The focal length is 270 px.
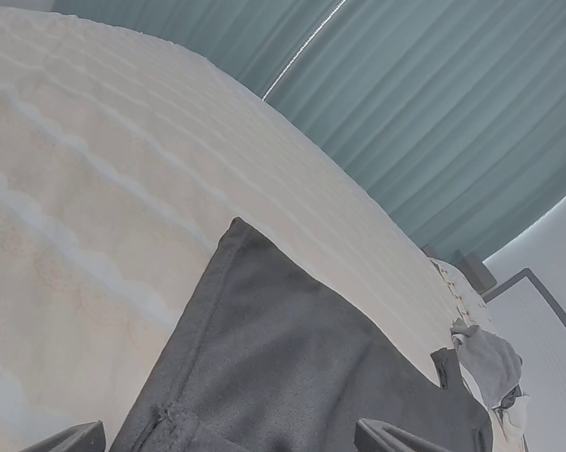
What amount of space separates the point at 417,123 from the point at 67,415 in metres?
1.782

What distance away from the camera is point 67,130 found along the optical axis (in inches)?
6.94

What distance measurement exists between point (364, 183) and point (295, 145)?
3.091 ft

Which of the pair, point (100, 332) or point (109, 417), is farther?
point (100, 332)

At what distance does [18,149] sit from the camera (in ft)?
0.425

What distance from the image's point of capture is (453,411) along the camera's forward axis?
31.3 centimetres

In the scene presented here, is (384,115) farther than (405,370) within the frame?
Yes

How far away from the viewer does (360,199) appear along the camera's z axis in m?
0.960

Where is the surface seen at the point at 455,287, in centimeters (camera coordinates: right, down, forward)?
(85.0, 25.5, 123.6)

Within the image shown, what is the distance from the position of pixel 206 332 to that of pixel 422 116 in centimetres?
171.3

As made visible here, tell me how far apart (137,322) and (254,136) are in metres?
0.486

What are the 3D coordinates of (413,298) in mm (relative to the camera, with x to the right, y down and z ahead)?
(286, 144, 564)

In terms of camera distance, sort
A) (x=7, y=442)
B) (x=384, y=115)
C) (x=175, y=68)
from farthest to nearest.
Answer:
(x=384, y=115), (x=175, y=68), (x=7, y=442)

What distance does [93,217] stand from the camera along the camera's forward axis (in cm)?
13.9

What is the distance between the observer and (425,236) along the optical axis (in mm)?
1776

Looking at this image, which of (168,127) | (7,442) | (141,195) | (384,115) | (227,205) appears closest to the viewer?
(7,442)

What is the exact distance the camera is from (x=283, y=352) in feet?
0.526

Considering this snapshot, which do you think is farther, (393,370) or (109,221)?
(393,370)

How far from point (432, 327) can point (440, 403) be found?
0.273 m

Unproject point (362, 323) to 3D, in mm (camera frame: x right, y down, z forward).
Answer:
(82, 94, 262)

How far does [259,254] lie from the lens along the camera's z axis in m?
0.217

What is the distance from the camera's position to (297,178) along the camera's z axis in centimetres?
52.8

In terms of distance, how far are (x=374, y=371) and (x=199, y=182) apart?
24.0cm
